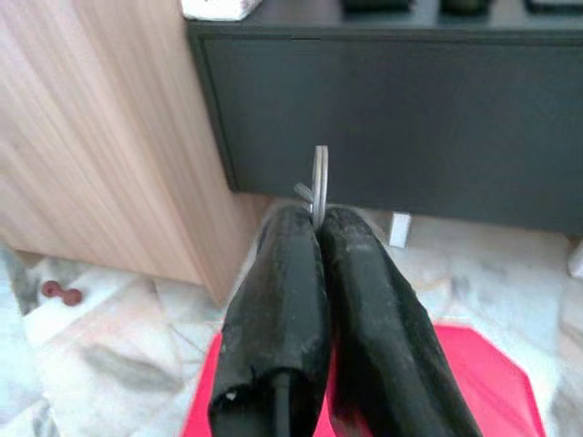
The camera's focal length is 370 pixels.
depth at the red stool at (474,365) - 284 mm.
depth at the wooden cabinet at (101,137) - 514 mm.
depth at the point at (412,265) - 875 mm.
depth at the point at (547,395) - 672 mm.
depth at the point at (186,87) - 574 mm.
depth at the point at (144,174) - 550 mm.
